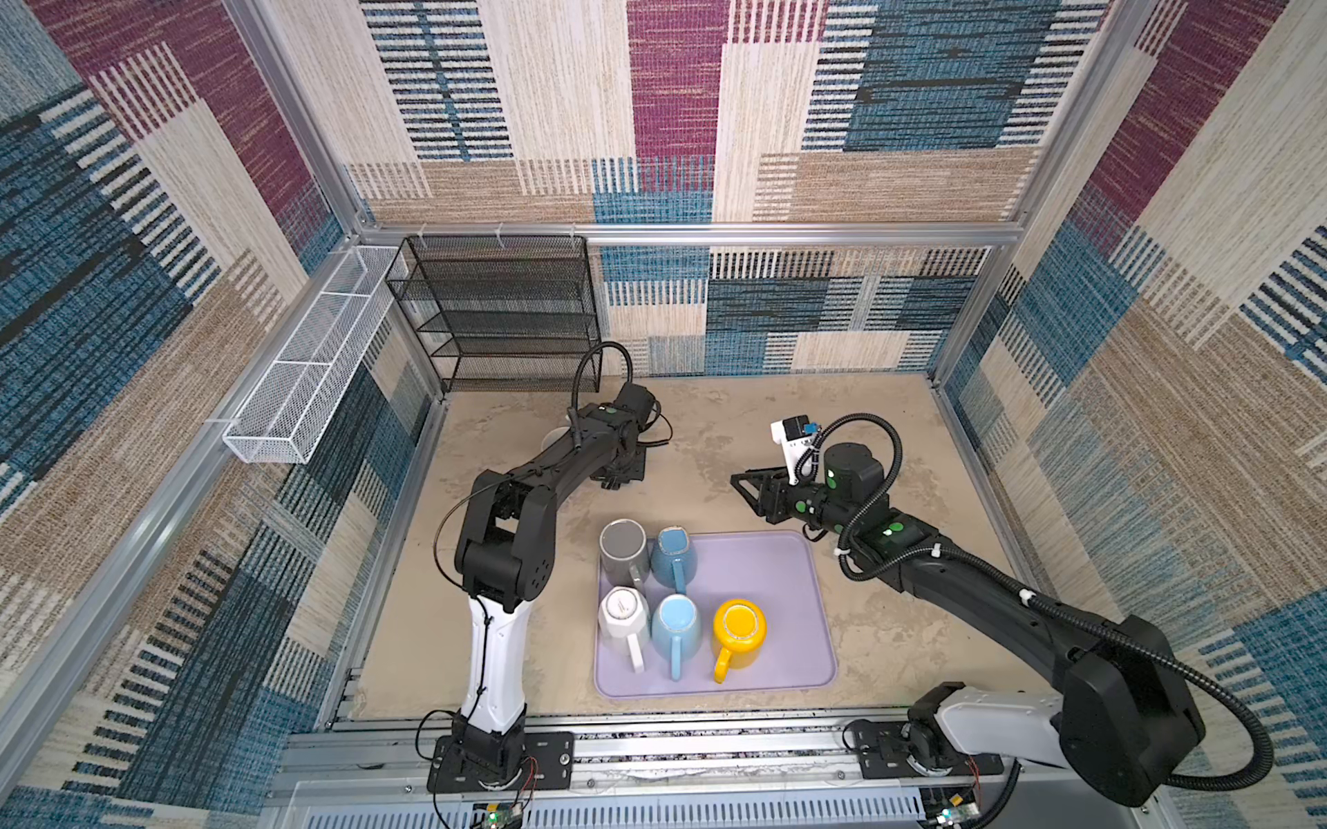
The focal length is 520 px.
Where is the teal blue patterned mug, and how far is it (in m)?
(673, 561), 0.848 m
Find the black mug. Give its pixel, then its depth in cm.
(646, 417), 84.7 cm
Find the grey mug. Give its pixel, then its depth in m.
(623, 544), 0.846 m
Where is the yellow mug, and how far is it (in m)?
(741, 626), 0.771 m
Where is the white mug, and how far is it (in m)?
(623, 620), 0.769 m
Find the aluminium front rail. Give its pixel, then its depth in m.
(367, 771), 0.758 m
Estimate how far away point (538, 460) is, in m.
0.625
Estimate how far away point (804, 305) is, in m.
1.131
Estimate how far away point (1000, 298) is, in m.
1.051
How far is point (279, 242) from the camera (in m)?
0.781
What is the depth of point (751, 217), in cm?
97.1
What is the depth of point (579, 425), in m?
0.709
